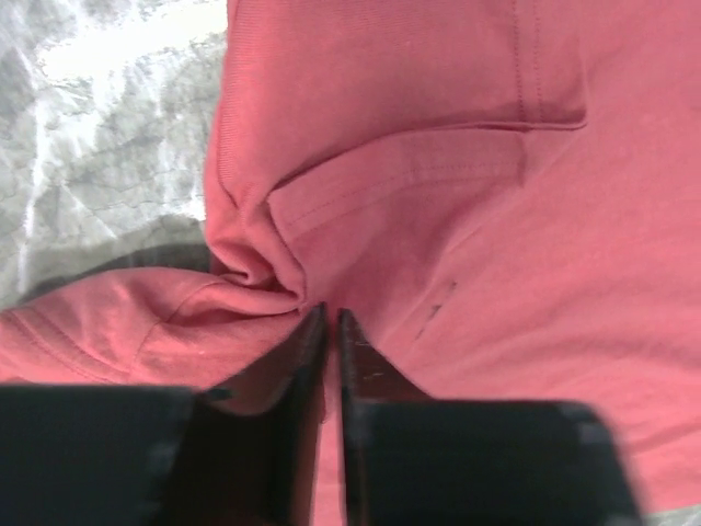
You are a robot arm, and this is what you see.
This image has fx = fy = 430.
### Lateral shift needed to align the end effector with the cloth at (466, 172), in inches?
Right: 1.9 in

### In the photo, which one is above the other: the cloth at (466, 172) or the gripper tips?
The cloth at (466, 172)

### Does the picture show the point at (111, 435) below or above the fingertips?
Below

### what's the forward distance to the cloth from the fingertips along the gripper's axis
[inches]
1.8 in

